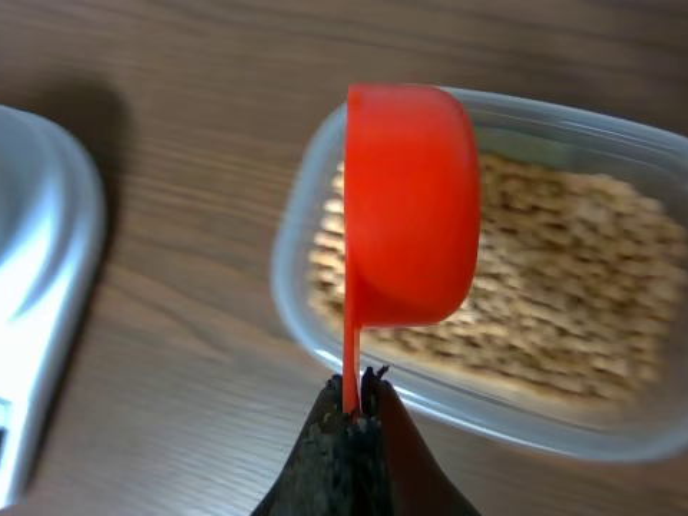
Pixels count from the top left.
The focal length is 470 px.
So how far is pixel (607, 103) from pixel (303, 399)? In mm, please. 223 millimetres
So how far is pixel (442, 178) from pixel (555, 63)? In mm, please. 204 millimetres
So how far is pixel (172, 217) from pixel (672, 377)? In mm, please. 257 millimetres
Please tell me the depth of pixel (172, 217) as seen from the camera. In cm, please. 28.0 centimetres
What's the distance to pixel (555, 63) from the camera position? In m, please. 0.252 metres
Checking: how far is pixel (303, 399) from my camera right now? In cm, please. 24.6 centimetres
